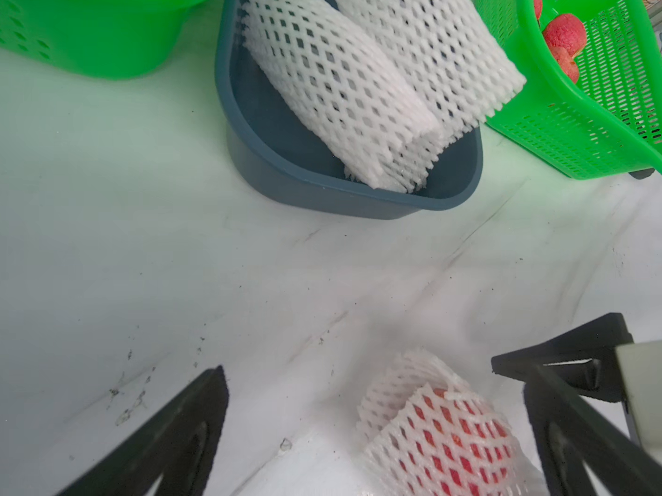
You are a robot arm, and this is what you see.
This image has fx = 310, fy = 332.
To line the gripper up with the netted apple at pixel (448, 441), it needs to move 1.2 inches to the right.
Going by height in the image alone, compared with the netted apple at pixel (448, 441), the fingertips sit higher.
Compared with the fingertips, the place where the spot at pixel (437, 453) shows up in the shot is lower.
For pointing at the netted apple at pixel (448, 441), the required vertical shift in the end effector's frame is down.
